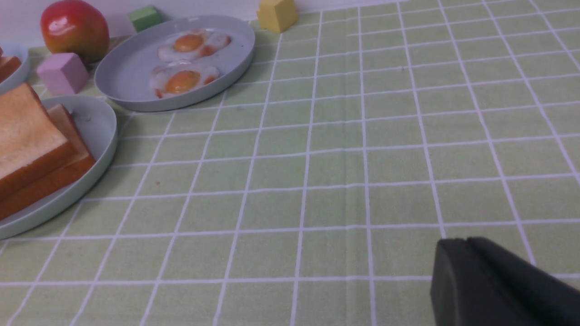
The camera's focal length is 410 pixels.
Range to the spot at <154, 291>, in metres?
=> 0.279 metres
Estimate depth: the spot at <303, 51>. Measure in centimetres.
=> 47.4 centimetres
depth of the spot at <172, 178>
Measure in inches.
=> 14.1 inches
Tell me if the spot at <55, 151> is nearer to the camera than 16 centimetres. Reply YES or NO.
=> NO
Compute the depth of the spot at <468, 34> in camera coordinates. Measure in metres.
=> 0.437 metres
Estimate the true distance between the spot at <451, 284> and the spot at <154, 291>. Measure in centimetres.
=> 23.5 centimetres
